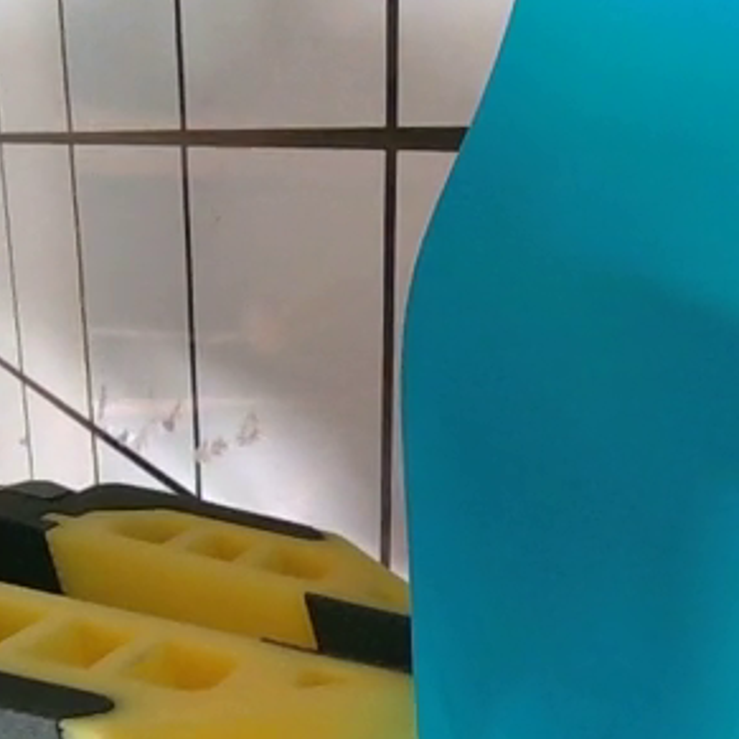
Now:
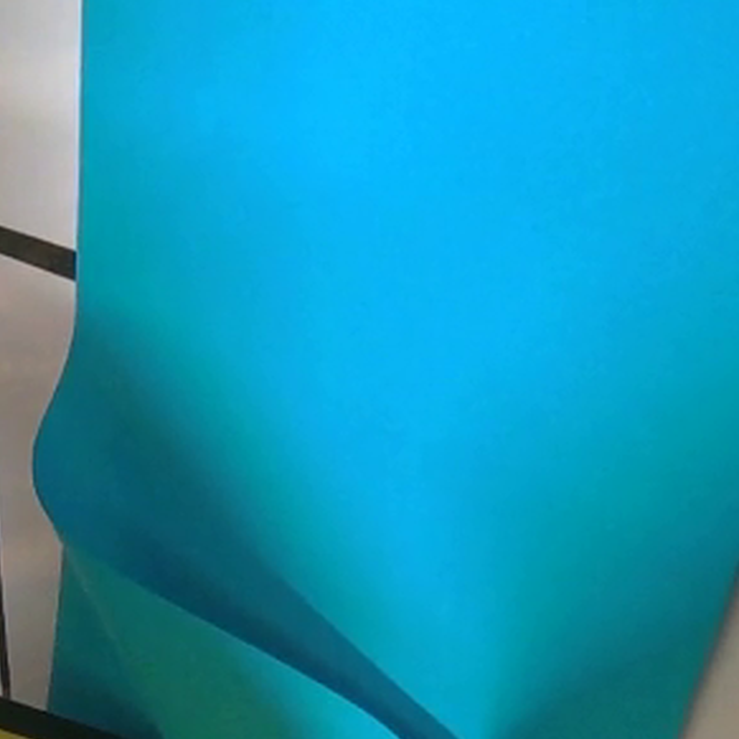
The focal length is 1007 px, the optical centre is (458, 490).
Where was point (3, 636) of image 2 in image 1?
[388, 506]
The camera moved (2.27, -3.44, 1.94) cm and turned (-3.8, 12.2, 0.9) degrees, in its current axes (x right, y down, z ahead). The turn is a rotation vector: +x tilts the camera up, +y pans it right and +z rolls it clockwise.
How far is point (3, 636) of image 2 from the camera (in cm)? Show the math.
In image 1: (388, 506)
Lens distortion: small
With the camera's turn undone = (388, 506) rotated by (3.8, -12.2, -0.9) degrees = (165, 441)
Disparity in y = 441 - 636 = -195 px
Pixels from centre = 441 - 490 = -49 px
Depth = (focal length * move down - pixels from centre * move ahead) / disparity = (1007 * (-3.44) - (-49) * 1.94) / (-195) = (-3464.08 - (-95.06)) / (-195) = -3369.02 / (-195) = 17.3 cm
